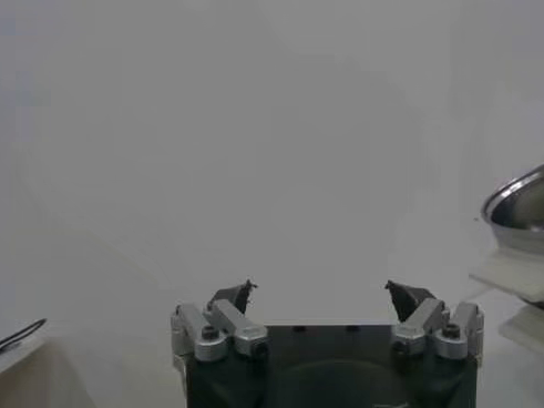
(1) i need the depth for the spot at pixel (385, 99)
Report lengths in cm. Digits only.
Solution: 59.7
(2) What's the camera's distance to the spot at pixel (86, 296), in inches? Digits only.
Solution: 24.9
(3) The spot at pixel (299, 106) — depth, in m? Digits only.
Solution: 0.598
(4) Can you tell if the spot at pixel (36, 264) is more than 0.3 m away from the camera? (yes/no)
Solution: yes
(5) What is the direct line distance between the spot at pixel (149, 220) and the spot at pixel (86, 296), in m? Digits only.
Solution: 0.168
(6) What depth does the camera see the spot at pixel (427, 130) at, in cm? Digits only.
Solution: 60.3
